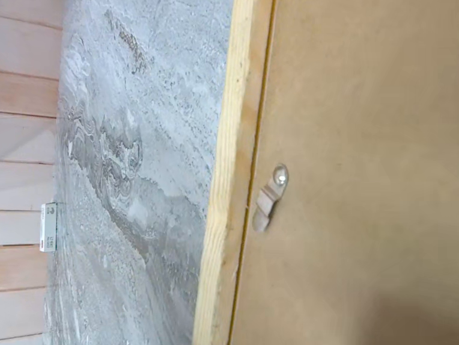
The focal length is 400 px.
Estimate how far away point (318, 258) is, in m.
0.115
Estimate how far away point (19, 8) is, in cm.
58.4
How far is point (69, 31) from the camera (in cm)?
50.7
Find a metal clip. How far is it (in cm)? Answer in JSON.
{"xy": [268, 196], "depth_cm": 13.6}
